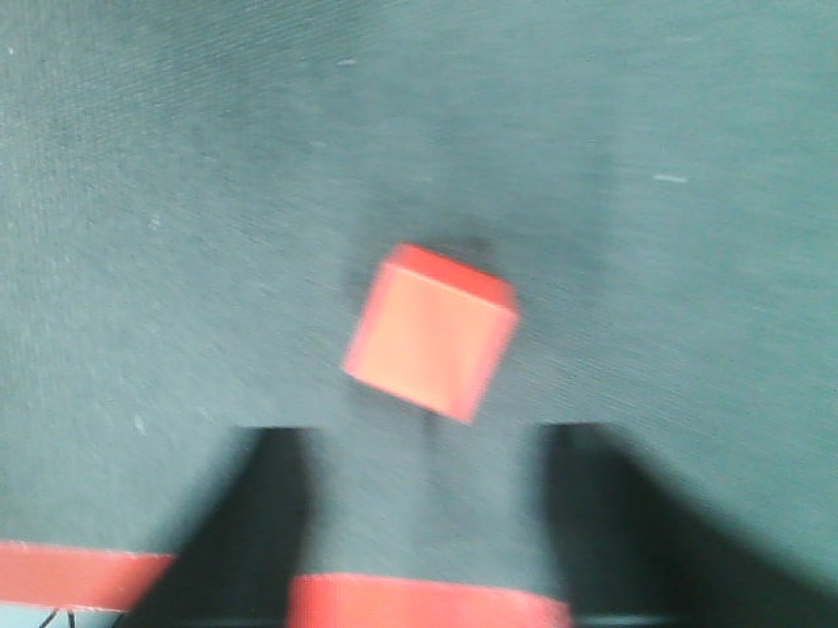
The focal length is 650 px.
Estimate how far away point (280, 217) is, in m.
0.206
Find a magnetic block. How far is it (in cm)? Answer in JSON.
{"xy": [437, 323], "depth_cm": 17.8}
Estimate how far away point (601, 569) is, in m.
0.083
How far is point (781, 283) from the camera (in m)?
0.198
